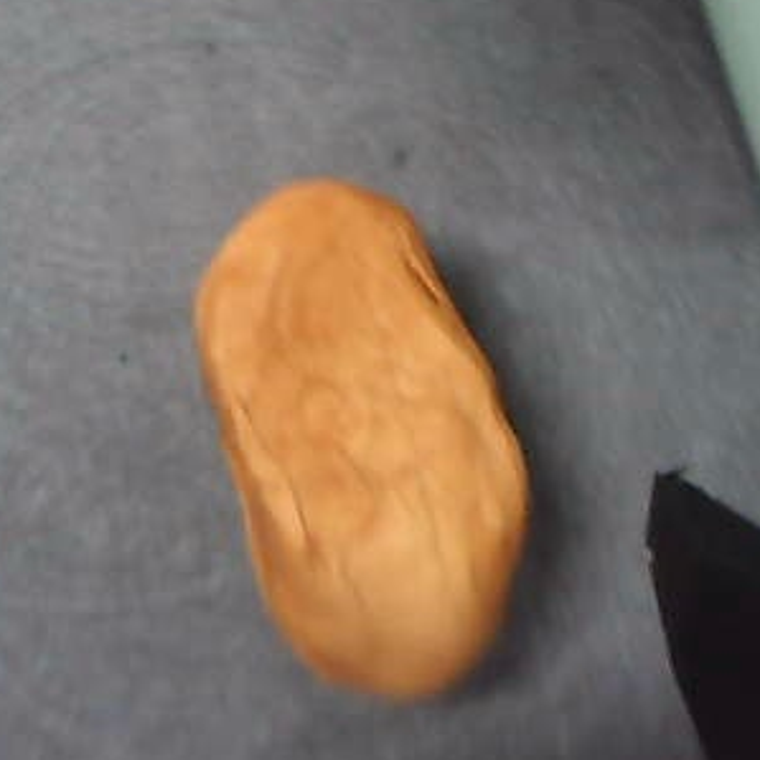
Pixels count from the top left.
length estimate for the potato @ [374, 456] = 9.1 centimetres
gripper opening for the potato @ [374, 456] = 4.8 centimetres
